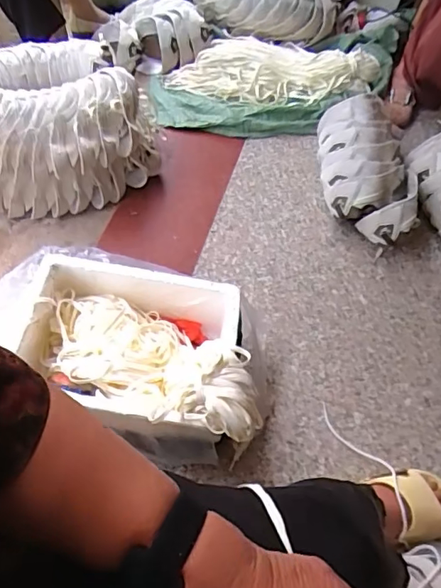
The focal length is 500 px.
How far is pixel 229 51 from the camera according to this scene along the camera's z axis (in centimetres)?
139.2

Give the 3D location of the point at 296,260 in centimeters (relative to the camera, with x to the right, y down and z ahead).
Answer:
(16.4, -7.2, 110.9)

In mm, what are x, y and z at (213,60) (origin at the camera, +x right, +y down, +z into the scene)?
(-21, -648, 1385)

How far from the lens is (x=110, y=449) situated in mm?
312

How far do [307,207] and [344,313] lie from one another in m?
0.285

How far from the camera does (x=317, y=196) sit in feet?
3.970

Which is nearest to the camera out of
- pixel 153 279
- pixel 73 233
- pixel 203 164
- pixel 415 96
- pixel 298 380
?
pixel 153 279

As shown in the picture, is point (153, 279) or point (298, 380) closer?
point (153, 279)

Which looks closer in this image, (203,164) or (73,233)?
(73,233)

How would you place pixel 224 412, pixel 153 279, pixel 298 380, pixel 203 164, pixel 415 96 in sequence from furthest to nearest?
pixel 415 96 > pixel 203 164 > pixel 298 380 > pixel 153 279 > pixel 224 412

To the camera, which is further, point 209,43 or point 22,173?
point 209,43

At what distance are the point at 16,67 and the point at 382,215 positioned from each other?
876mm

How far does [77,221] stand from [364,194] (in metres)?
0.633

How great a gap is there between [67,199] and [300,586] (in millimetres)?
979

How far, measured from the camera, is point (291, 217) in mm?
1171

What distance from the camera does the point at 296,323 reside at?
40.19 inches

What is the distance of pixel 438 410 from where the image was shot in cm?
95.5

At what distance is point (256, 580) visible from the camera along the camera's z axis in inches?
12.07

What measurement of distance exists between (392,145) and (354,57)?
33.9 cm

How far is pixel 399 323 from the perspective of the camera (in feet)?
3.454

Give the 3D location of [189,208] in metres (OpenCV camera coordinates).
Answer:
(-0.073, -0.197, 1.151)

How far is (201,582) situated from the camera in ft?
0.961

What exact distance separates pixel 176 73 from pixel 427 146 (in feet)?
2.330
